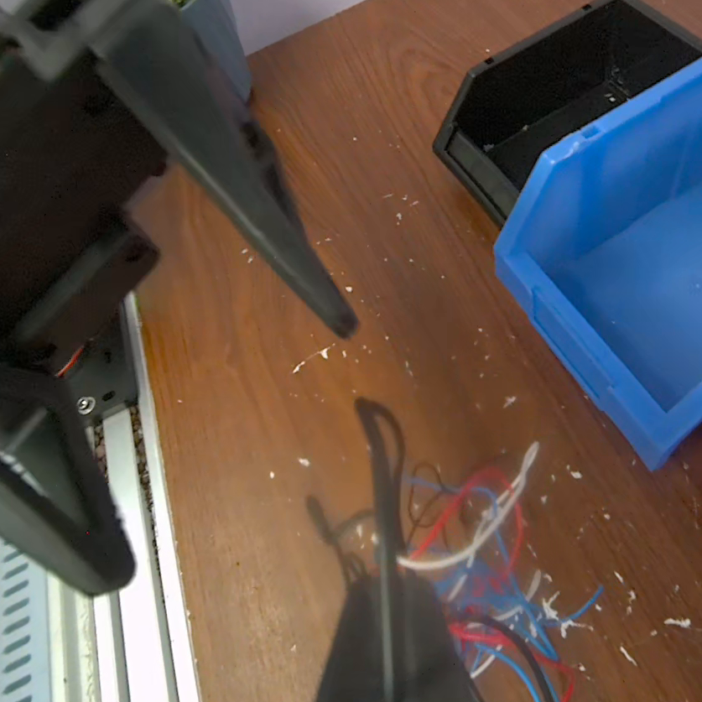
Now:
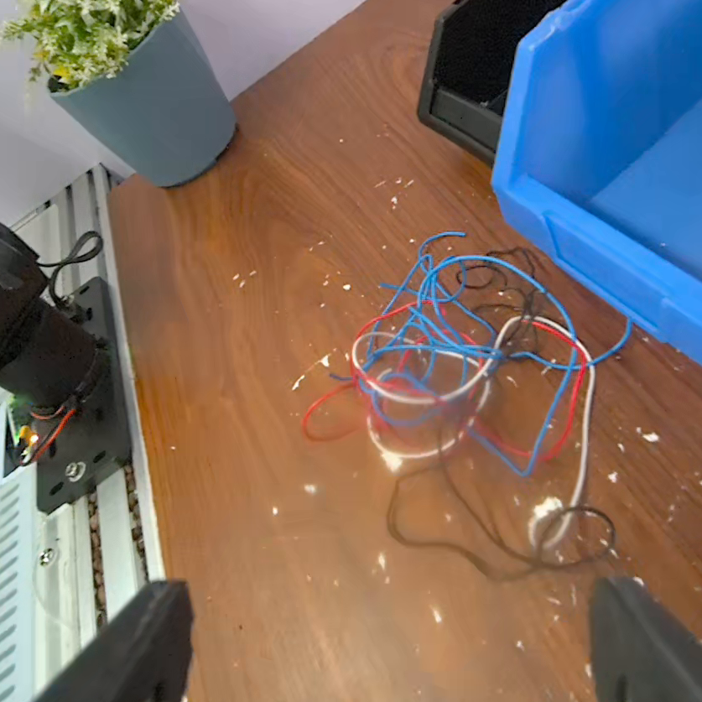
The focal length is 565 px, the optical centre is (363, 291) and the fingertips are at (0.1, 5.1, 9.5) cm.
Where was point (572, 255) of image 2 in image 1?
[546, 324]
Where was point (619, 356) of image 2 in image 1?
[564, 406]
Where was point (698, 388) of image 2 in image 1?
[616, 444]
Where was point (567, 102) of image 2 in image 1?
[568, 202]
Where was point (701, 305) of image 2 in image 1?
[634, 399]
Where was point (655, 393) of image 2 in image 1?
[585, 442]
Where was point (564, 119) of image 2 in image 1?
[563, 213]
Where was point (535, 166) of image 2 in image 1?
[532, 245]
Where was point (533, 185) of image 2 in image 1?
[527, 261]
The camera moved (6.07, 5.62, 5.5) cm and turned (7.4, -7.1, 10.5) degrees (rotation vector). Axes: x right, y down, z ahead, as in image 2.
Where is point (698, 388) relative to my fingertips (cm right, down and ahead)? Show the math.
Same point in image 1: (616, 444)
Lens distortion: small, but non-square pixels can throw off triangulation
Depth ~ 26.2 cm
Right of the camera ~ 15.5 cm
Down from the camera ~ 4.2 cm
Offset = (right, down, depth) - fingertips = (15.5, 4.2, 26.2) - (0.1, 5.1, 9.5) = (15.4, -0.9, 16.7) cm
Between the fingers? no
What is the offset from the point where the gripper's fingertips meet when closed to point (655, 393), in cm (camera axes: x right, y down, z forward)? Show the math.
Same point in image 1: (585, 442)
Lens distortion: small, but non-square pixels can throw off triangulation
Depth ~ 26.8 cm
Right of the camera ~ 13.8 cm
Down from the camera ~ 4.5 cm
Offset = (right, down, depth) - fingertips = (13.8, 4.5, 26.8) - (0.1, 5.1, 9.5) = (13.7, -0.6, 17.3) cm
Between the fingers? no
